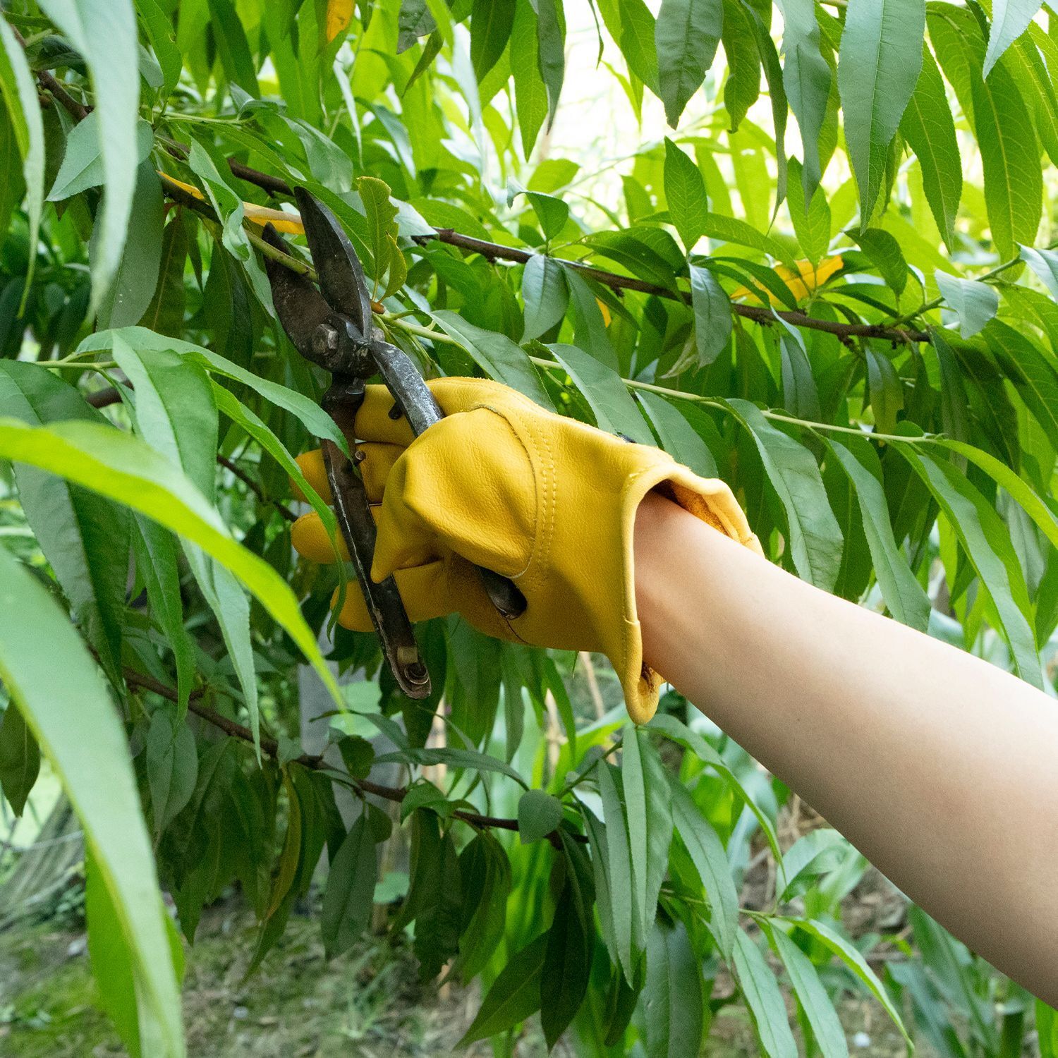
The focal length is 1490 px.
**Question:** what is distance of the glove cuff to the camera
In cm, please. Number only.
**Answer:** 58.6

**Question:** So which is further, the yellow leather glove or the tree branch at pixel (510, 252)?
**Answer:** tree branch

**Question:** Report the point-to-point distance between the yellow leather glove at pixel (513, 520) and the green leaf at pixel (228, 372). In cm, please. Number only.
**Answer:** 14.1

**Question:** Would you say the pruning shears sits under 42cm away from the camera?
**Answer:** no

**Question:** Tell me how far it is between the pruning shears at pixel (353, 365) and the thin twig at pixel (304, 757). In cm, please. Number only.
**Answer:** 24.7

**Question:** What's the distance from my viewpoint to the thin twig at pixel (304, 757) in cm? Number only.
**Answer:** 76.0

